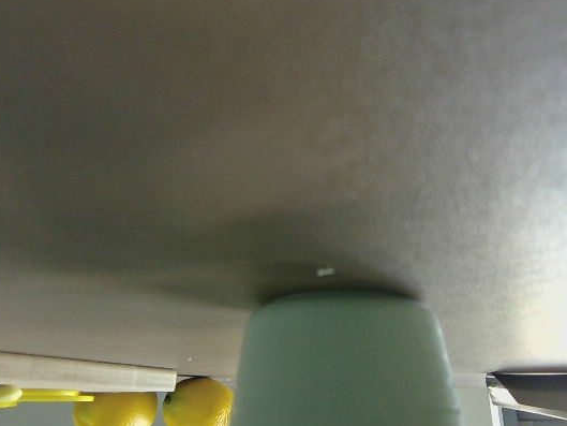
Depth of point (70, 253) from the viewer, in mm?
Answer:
103 millimetres
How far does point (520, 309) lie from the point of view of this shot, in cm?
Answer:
15.5 centimetres
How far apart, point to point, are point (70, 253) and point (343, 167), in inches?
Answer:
2.6 inches
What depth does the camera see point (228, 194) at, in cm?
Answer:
7.2 centimetres
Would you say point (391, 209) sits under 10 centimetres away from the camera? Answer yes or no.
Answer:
yes
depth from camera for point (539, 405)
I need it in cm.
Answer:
41.7 centimetres
